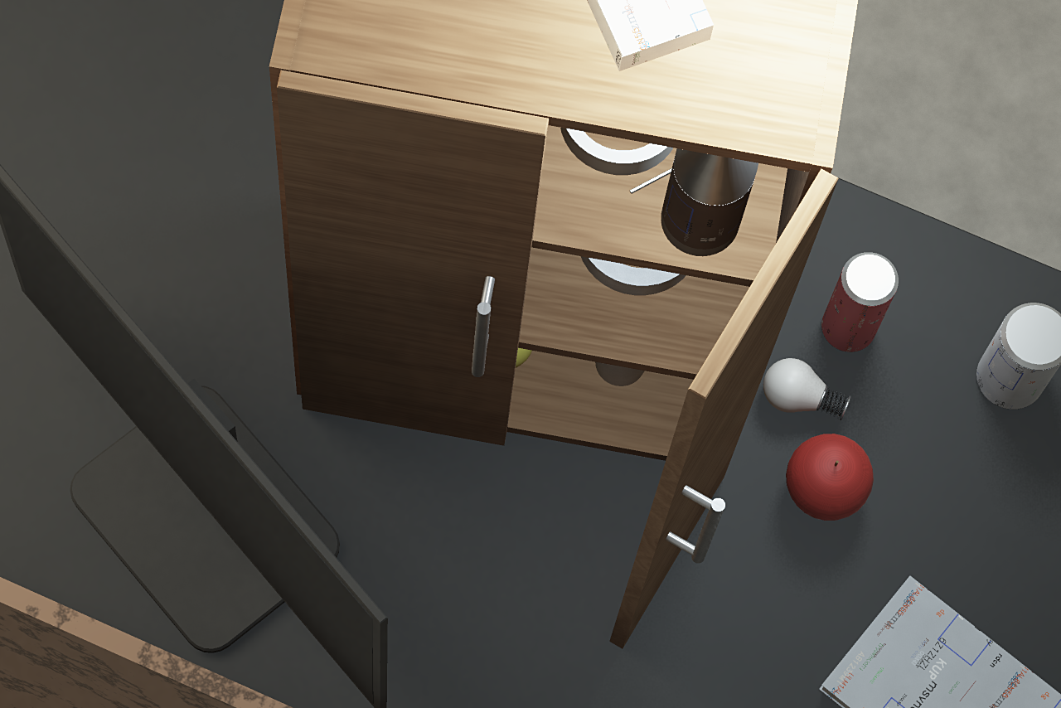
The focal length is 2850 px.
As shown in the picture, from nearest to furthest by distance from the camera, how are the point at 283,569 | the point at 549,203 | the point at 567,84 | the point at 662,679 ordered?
the point at 567,84
the point at 549,203
the point at 283,569
the point at 662,679

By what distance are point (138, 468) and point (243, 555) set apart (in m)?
0.129

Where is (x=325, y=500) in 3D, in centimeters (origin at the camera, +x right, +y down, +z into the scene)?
(-19.2, 13.7, 266.3)

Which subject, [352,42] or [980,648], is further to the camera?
[980,648]

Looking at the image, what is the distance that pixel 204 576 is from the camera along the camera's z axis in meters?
2.622

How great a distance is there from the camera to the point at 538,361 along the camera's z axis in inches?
106.45

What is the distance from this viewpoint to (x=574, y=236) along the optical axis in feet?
7.359

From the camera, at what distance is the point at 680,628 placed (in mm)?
2638

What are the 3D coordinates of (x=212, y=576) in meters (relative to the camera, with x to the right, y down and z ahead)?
(-0.293, 0.205, 2.622)

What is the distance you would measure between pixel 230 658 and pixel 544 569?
0.301 meters

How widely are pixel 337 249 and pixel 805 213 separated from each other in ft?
1.479

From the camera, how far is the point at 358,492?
266.7 cm

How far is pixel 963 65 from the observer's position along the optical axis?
145.37 inches

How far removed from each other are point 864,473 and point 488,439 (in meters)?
0.352

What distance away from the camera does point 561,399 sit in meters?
2.692

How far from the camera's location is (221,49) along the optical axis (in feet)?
9.232

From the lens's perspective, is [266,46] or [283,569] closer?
[283,569]
